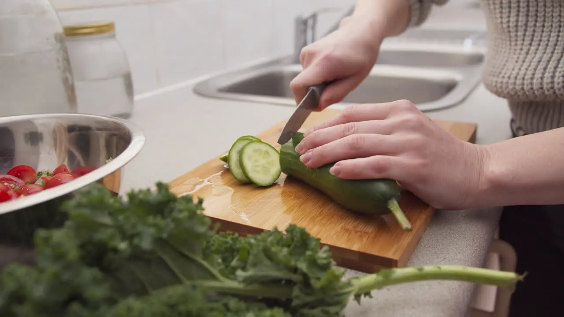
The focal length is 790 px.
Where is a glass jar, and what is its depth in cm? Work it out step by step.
Pixel: (99, 70)
Edges: (84, 24), (114, 116)
Size in the image = √((114 − 84)² + (116 − 24)²) = 97 px
Actual size ≈ 13.2 cm
Depth = focal length × actual size / size in the image = 790 × 13.2 / 97 = 107.5 cm
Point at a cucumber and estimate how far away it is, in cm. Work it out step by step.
Pixel: (345, 188)
Edges: (280, 156), (410, 224)
Size in the image = √((410 − 280)² + (224 − 156)²) = 147 px
Actual size ≈ 14.7 cm
Depth = focal length × actual size / size in the image = 790 × 14.7 / 147 = 79.0 cm
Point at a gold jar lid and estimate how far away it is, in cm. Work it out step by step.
Pixel: (90, 28)
Edges: (64, 31), (115, 27)
Size in the image = √((115 − 64)² + (31 − 27)²) = 51 px
Actual size ≈ 6.8 cm
Depth = focal length × actual size / size in the image = 790 × 6.8 / 51 = 105.3 cm
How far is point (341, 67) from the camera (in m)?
0.978
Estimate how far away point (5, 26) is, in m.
0.911
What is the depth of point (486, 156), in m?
0.797
